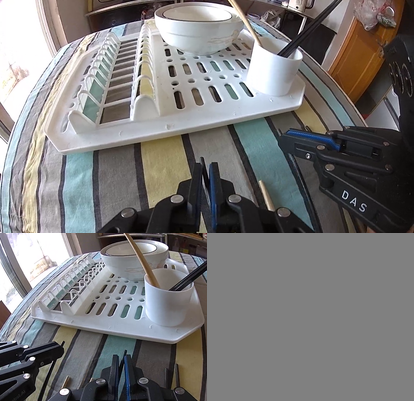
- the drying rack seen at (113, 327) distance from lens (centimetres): 16.9
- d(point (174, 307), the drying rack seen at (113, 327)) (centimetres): 8.9
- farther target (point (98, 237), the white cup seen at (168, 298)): point (98, 237)
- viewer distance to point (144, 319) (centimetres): 16.6
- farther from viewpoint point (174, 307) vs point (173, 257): point (173, 257)
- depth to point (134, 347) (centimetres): 15.1
